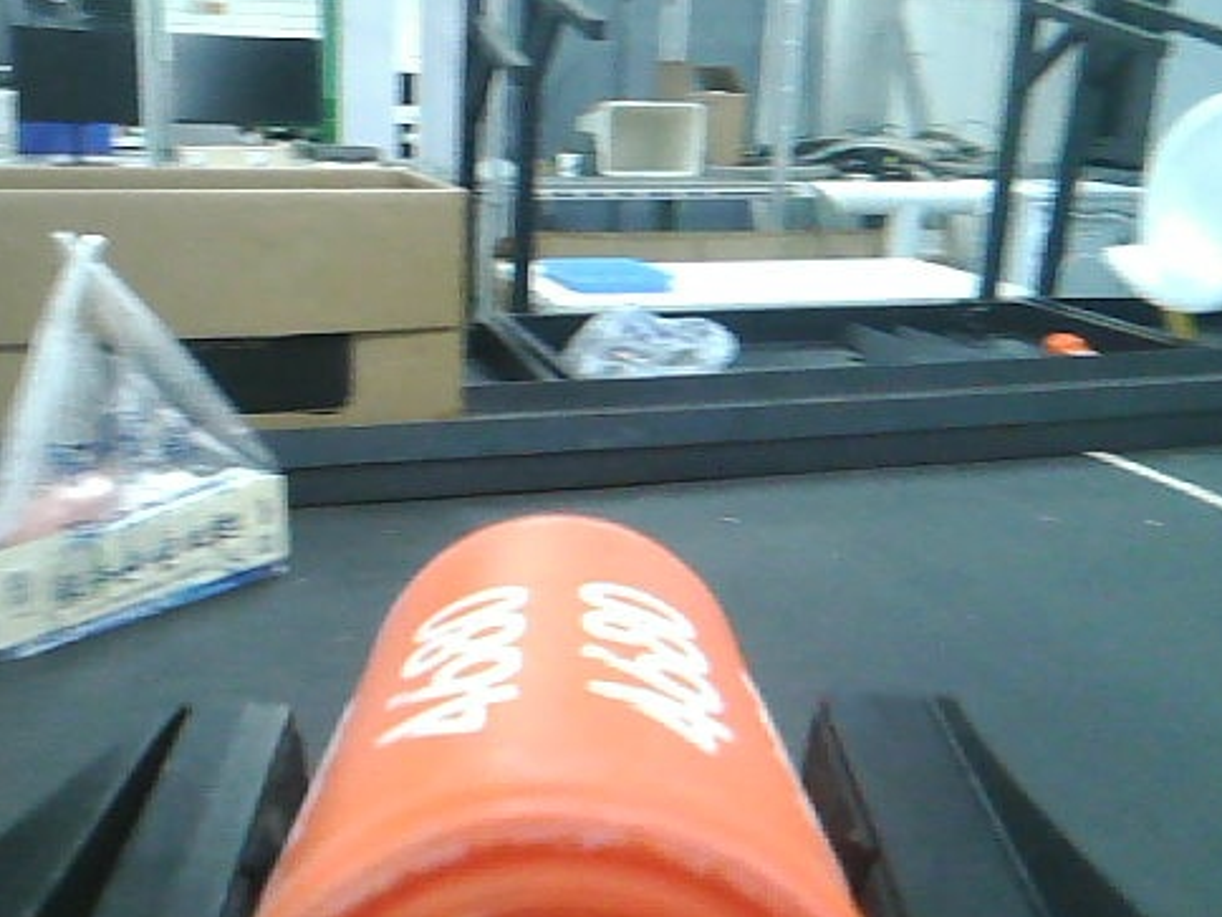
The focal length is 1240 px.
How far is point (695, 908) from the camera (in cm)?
8.6
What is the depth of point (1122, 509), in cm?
116.0
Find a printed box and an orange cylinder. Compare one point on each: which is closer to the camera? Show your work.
Printed box: pixel (107, 503), depth ~ 83.3 cm
Orange cylinder: pixel (551, 860), depth ~ 8.8 cm
Depths: 8.8 < 83.3
Answer: orange cylinder
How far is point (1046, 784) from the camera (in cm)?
71.3
